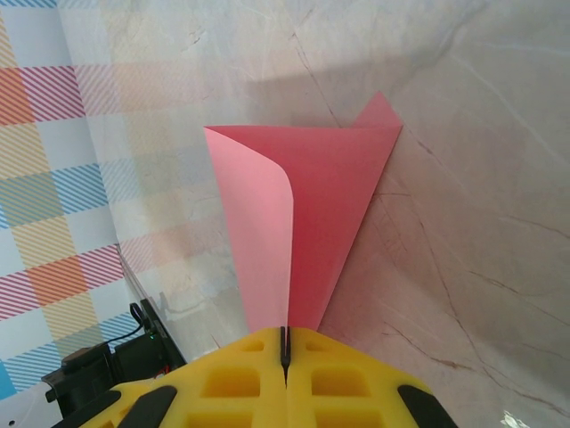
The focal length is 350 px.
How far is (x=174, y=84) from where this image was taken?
215 mm

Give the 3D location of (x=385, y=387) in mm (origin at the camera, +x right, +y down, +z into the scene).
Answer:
(18, 30, 61)

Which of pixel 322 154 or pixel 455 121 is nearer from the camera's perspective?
pixel 455 121

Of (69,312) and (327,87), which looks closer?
(327,87)

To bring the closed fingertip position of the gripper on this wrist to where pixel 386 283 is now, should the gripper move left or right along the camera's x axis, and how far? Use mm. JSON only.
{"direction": "right", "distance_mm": 32}

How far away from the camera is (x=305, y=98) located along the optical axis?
0.119m

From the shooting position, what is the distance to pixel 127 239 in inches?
22.34

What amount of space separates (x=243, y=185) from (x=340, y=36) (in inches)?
2.53

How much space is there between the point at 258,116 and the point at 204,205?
3.89 inches

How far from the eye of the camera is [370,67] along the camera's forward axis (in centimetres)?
9.4

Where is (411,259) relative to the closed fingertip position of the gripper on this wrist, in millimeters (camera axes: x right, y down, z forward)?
(36, -22, 8)

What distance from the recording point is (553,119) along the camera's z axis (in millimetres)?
64

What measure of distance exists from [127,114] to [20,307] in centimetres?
55.8

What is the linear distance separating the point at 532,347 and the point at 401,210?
0.143 ft

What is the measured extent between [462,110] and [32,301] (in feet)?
2.695

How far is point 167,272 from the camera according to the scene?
14.91 inches

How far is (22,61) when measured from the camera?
1.868 feet

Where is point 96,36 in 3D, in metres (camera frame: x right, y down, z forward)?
(-0.190, -0.185, 0.358)

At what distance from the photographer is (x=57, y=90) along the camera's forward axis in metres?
0.607

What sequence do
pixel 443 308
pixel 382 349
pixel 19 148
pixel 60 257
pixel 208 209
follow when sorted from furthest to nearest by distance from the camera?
pixel 60 257, pixel 19 148, pixel 208 209, pixel 382 349, pixel 443 308

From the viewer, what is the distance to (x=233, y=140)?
5.02 inches

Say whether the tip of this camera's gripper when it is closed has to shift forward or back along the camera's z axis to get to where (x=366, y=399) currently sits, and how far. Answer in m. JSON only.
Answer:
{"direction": "back", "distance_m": 0.035}

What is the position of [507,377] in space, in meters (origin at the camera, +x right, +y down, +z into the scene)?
(0.056, 0.040, 0.085)

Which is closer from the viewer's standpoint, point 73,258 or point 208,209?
point 208,209

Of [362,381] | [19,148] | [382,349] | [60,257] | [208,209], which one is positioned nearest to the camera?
[362,381]

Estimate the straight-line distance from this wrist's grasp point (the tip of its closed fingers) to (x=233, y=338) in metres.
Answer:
0.174

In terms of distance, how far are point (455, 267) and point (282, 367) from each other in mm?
52
